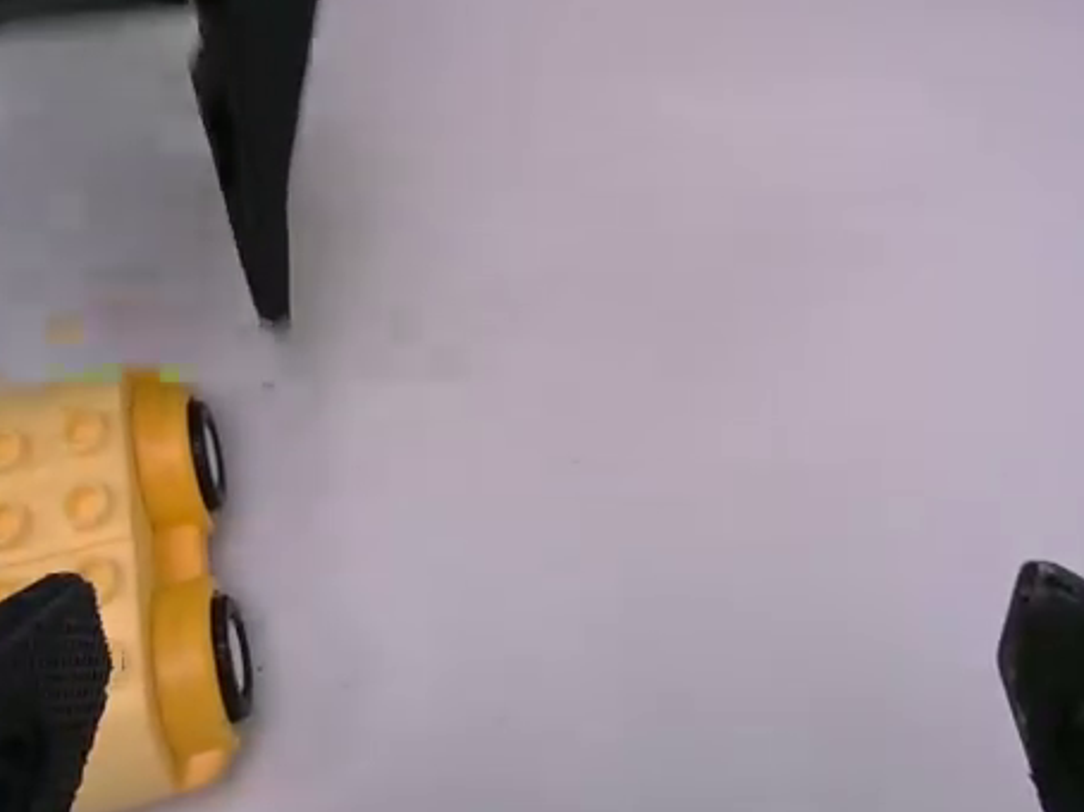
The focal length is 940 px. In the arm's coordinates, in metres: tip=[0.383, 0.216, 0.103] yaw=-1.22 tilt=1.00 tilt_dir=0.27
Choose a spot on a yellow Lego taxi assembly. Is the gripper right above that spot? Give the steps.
Yellow Lego taxi assembly: at (94, 481)
Going straight down, the gripper lands at: (480, 746)
Offset right in the image ≈ -0.084 m
Offset up in the image ≈ 0.047 m
Image right, in the arm's axes = (cos(yaw), sin(yaw)) = (cos(-1.22), sin(-1.22)) = (0.344, -0.939)
Image up, in the arm's axes = (-sin(yaw), cos(yaw)) = (0.939, 0.344)
Move = offset right × image right + offset up × image up = -0.084 × (0.344, -0.939) + 0.047 × (0.939, 0.344) = (0.015, 0.095) m
New position = tip + move = (0.383, 0.216) + (0.015, 0.095) = (0.398, 0.311) m
Length of the move = √(0.015² + 0.095²) = 0.096 m
Lined up (within 0.02 m)? 0.096 ≥ 0.02, so no
